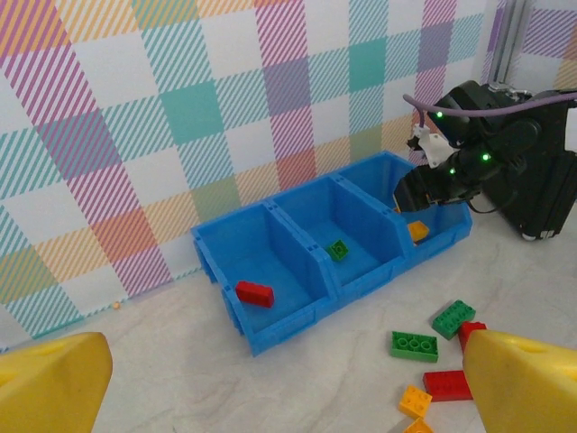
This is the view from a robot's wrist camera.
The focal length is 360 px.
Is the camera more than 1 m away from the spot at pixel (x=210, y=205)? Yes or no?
No
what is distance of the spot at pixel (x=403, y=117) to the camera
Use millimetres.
797
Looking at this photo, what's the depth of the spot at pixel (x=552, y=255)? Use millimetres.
638
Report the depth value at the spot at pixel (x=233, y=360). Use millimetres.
546
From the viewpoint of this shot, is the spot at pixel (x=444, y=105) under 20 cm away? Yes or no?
No
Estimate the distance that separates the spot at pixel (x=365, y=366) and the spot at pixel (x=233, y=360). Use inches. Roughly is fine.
8
